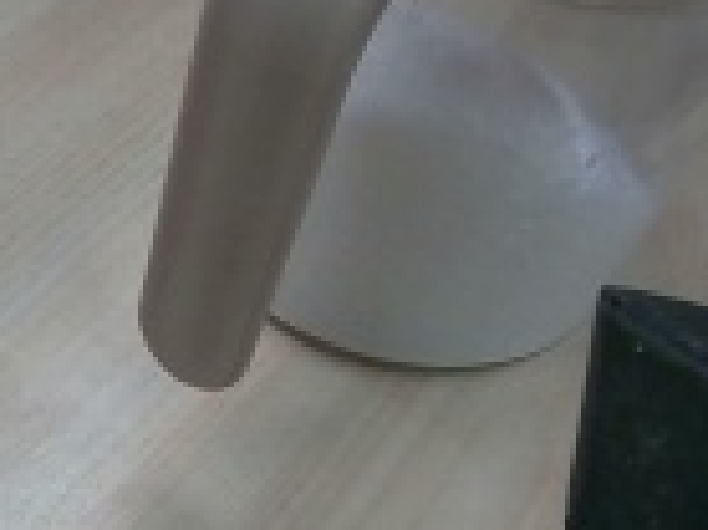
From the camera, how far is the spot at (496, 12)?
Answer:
Around 14 centimetres.
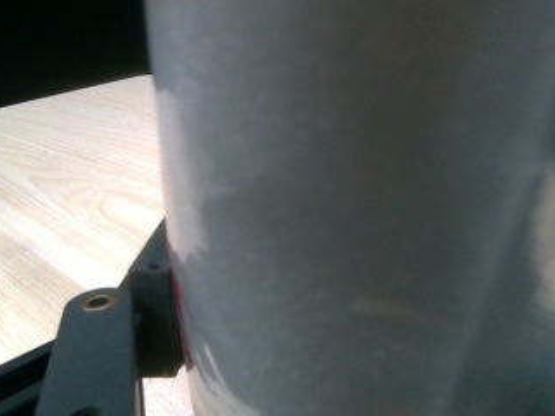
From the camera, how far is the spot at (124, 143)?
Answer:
Around 38 centimetres.
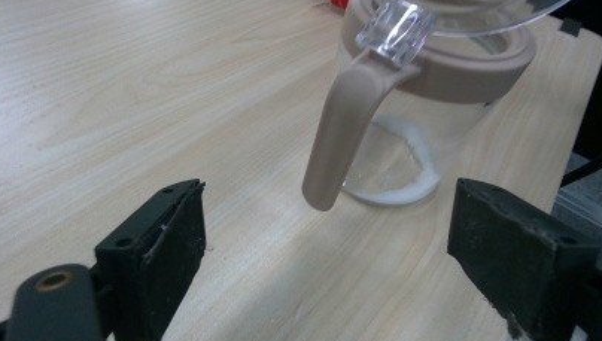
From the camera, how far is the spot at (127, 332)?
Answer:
Around 7 centimetres.
